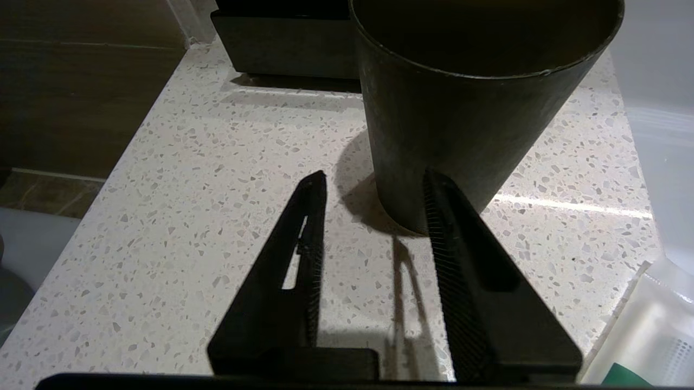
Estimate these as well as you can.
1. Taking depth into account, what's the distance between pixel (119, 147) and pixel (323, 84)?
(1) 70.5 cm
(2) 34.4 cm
2
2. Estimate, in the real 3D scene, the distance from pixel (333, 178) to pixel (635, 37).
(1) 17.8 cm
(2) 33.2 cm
2
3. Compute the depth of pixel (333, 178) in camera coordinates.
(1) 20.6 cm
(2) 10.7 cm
1
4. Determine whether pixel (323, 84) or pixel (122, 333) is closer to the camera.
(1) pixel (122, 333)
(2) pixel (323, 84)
1
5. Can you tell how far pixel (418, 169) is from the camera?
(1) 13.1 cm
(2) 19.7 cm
1
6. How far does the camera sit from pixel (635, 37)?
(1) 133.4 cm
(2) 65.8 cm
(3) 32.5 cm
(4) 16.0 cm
3
